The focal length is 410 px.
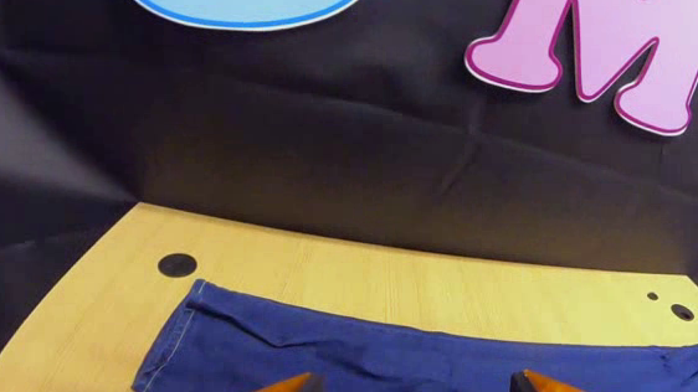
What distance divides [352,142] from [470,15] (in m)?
0.206

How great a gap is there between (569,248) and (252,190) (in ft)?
1.571

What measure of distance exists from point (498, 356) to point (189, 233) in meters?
0.444

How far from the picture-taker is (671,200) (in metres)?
0.467

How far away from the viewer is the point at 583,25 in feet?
1.064

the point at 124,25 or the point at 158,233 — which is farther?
the point at 158,233

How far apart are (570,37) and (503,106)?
0.382 ft

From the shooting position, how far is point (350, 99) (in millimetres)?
416

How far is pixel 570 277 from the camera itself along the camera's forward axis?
21.84 inches

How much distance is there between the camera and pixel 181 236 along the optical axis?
52.2 cm

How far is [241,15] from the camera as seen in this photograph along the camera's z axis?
1.151ft

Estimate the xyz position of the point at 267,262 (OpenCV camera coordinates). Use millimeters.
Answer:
(-108, 97, 507)

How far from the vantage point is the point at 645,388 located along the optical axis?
340 mm

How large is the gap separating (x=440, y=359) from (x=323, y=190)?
0.272m

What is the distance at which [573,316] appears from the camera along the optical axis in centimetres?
47.2

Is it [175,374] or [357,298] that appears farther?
[357,298]

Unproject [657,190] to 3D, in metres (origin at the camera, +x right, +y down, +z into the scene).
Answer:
(0.451, -0.011, 0.458)

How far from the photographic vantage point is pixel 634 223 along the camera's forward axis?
50.0 cm

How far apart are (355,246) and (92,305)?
1.217 feet

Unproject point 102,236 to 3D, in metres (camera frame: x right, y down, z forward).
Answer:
(-0.393, 0.068, 0.538)

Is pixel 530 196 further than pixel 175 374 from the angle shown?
Yes
